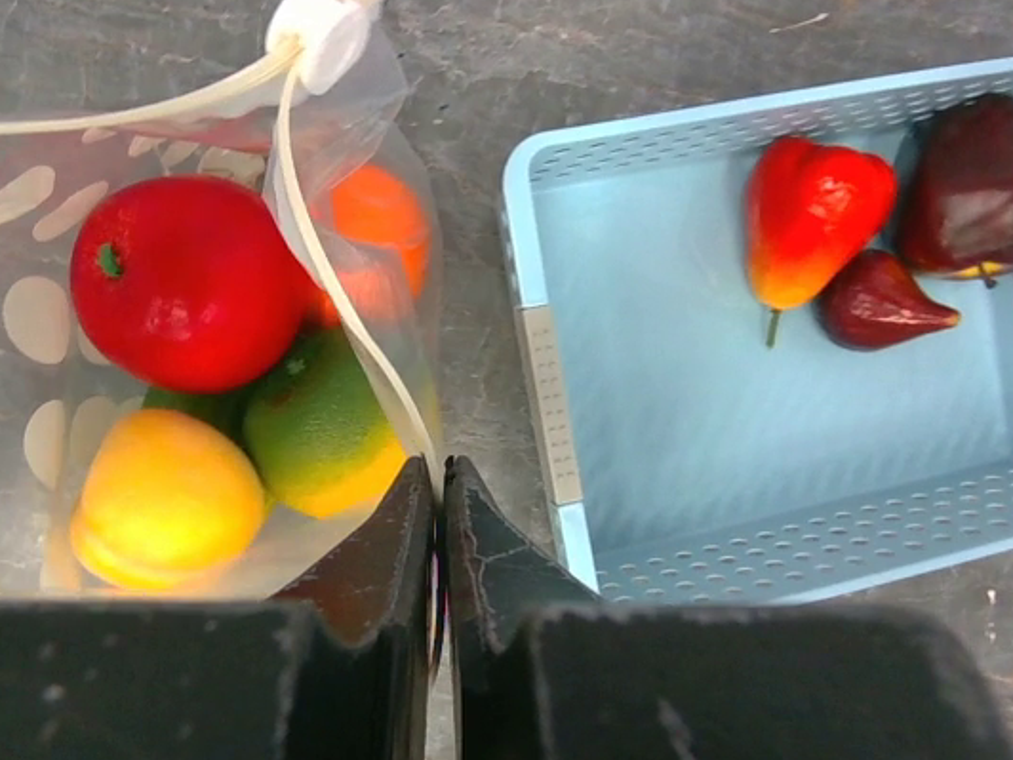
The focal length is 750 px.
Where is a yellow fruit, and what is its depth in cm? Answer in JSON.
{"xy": [170, 507], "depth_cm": 23.4}
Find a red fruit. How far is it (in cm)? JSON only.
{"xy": [187, 279], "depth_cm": 23.3}
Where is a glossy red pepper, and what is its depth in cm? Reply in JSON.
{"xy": [817, 199], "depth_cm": 33.1}
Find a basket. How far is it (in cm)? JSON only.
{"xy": [724, 469], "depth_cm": 38.9}
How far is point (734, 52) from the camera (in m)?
0.38
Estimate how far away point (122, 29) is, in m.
0.34
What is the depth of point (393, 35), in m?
0.36
